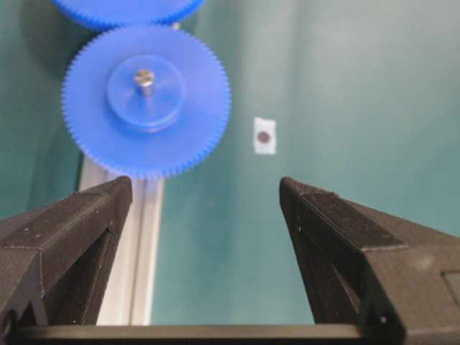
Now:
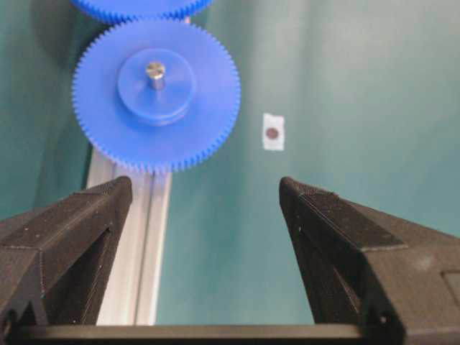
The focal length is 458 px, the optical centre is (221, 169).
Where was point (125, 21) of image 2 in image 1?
[113, 28]
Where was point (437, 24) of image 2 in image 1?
[425, 25]
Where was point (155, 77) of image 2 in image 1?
[144, 84]
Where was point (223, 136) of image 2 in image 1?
[214, 141]
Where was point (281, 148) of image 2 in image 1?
[273, 151]
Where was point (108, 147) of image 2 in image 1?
[99, 155]
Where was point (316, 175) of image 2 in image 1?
[308, 177]
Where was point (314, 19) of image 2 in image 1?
[303, 22]
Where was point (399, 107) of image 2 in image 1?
[389, 108]
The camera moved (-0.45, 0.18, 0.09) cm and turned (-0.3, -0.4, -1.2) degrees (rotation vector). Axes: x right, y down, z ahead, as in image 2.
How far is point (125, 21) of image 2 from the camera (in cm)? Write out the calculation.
In image 1: (113, 28)
Lens distortion: small
Without the rotation = (113, 28) rotated by (0.3, 0.4, 1.2) degrees = (119, 23)
Parallax in x = 119 − 125 = -6 px, too small to triangulate
Depth by eye ≈ 35.9 cm
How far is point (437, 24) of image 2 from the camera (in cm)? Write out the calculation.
In image 1: (425, 25)
Lens distortion: small
Without the rotation = (425, 25) rotated by (0.3, 0.4, 1.2) degrees = (432, 26)
Parallax in x = 432 − 437 = -5 px, too small to triangulate
Depth by eye ≈ 44.7 cm
